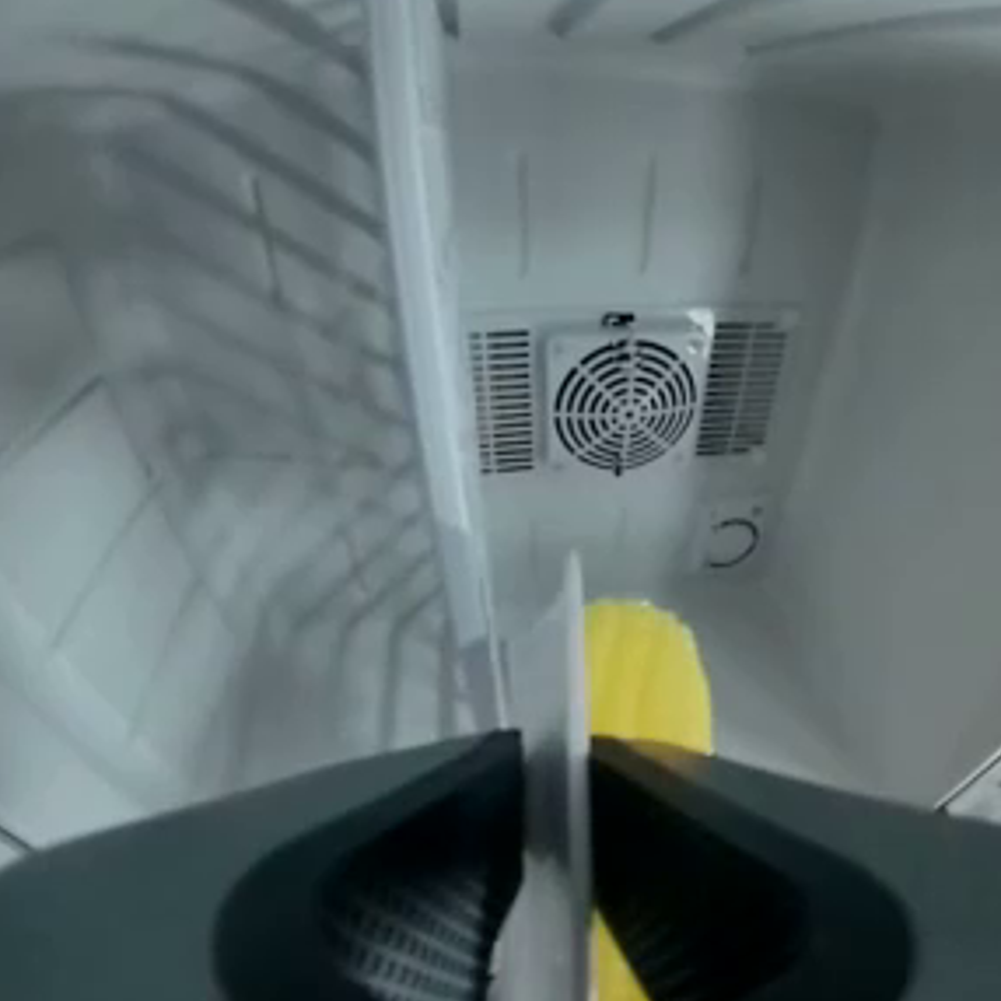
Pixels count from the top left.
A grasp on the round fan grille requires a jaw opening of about 7.9 centimeters.
